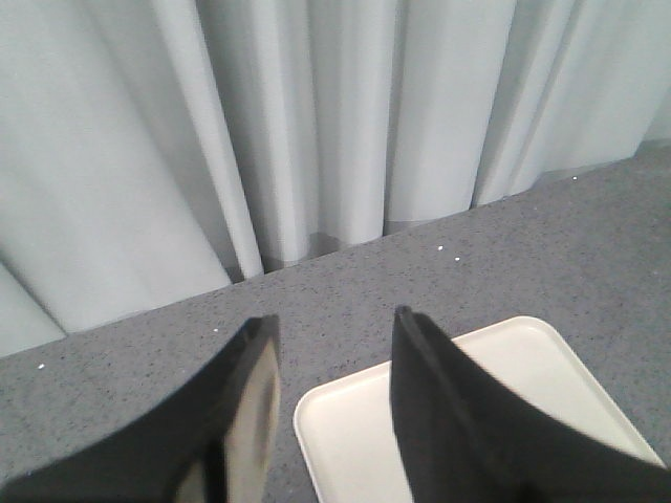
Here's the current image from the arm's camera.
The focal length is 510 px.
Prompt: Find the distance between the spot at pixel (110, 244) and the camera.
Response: About 0.527m.

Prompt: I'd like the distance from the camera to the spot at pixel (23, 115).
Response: About 0.409m.

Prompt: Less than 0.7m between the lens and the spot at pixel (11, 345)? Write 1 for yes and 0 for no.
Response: 1

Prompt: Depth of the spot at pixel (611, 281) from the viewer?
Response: About 0.634m.

